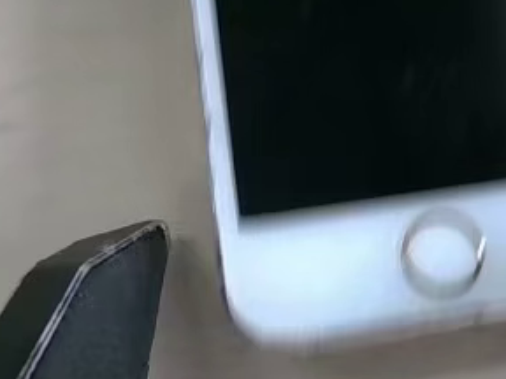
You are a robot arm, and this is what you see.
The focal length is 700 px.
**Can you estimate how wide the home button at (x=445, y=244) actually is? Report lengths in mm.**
11 mm

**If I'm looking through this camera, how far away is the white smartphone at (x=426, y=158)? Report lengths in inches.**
3.8 in

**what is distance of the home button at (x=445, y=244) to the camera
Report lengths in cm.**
9.1 cm

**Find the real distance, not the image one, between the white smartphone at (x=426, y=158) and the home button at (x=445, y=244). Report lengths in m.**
0.013 m

